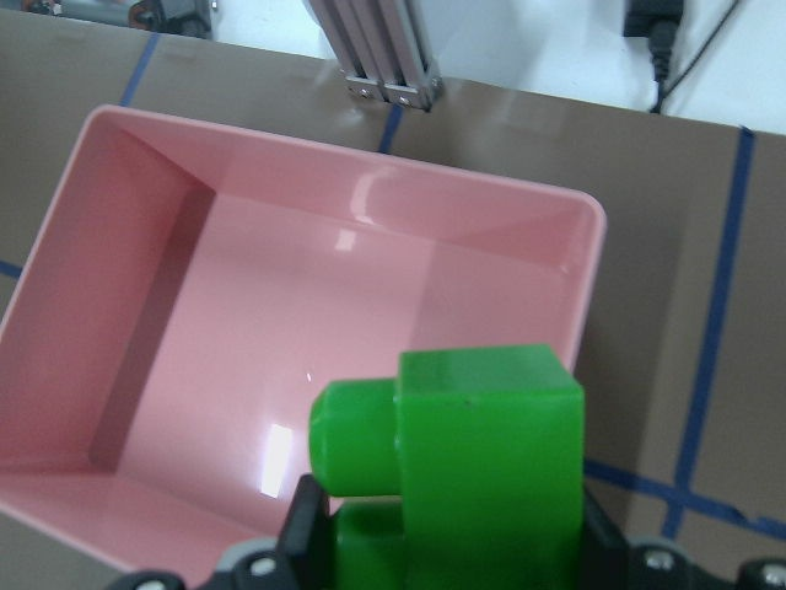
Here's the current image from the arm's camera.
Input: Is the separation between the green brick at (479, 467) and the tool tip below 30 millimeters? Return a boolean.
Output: false
